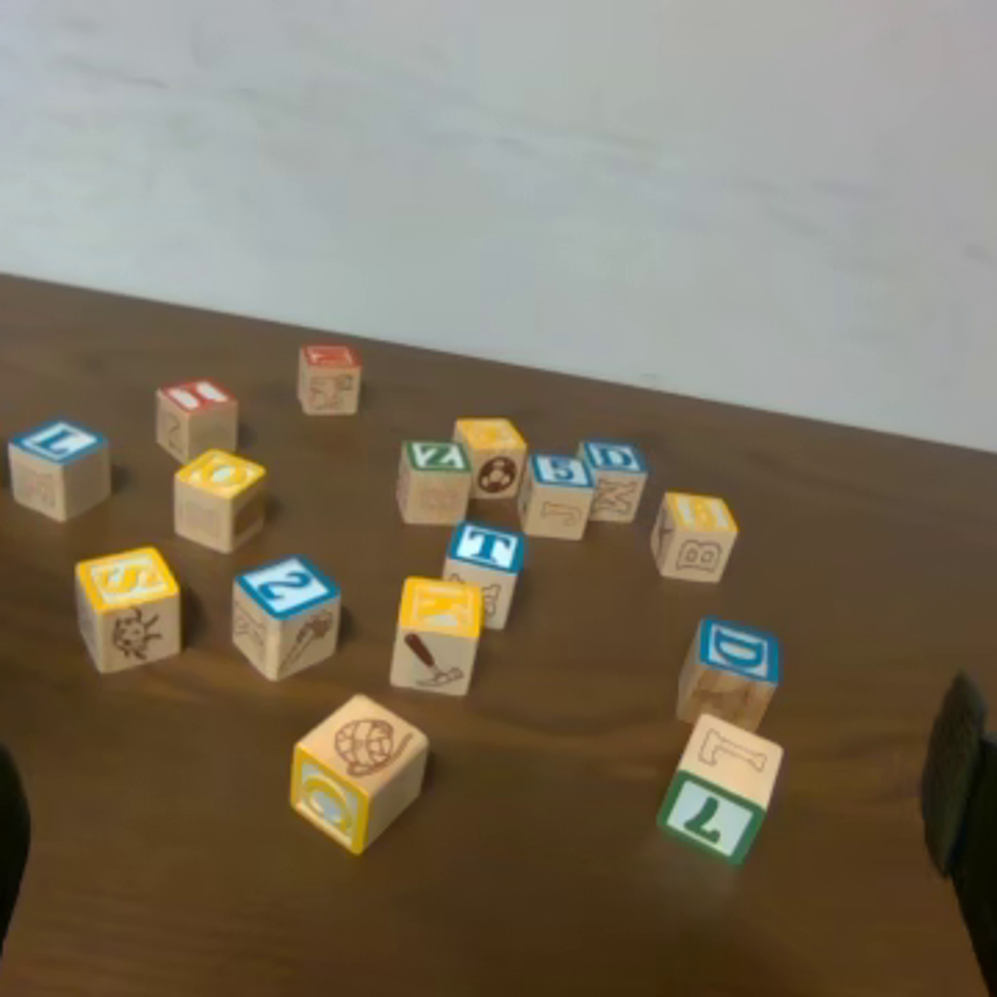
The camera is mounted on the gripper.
Starting at the green block at (x=710, y=818) and applying the offset to the pale block at (x=126, y=585) twice, on which side of the pale block at (x=126, y=585) do you land, left or right?
Left.

Scanning the image like a line of English text, which would you come to first, the green block at (x=710, y=818) or the pale block at (x=126, y=585)?
The pale block.

